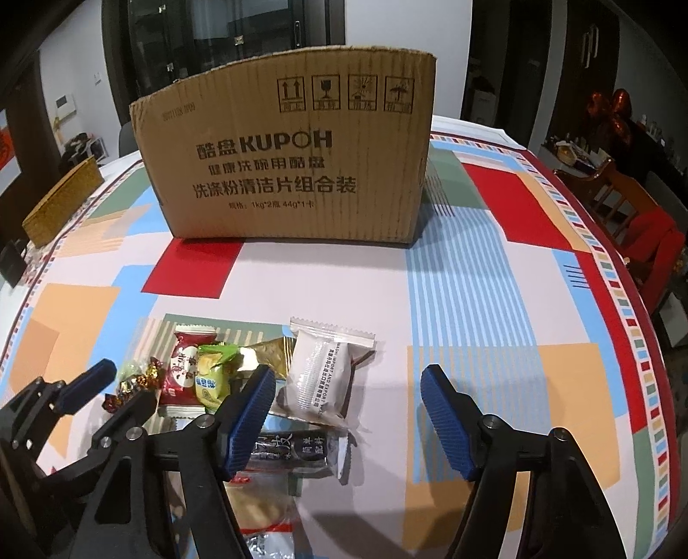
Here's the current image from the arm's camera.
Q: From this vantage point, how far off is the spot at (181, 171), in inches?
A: about 6.4 inches
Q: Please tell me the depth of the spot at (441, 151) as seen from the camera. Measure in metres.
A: about 0.361 metres
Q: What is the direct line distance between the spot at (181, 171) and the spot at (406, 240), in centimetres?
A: about 19.2 centimetres
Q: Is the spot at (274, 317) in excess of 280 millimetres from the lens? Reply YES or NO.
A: NO
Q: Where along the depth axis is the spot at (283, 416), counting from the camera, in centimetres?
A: about 12.0 centimetres
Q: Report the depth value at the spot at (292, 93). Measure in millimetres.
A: about 121 millimetres
